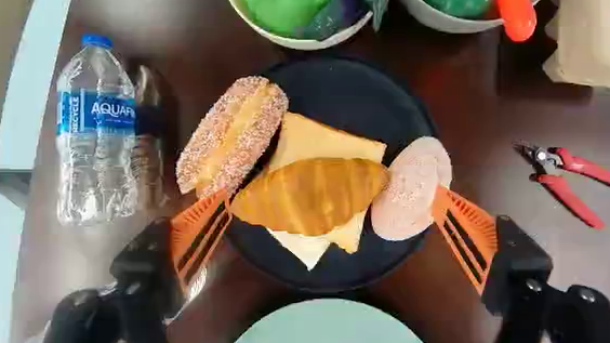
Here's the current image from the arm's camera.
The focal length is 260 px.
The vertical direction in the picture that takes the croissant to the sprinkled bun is up.
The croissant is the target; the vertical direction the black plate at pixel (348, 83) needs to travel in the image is down.
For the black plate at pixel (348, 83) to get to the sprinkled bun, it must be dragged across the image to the left.
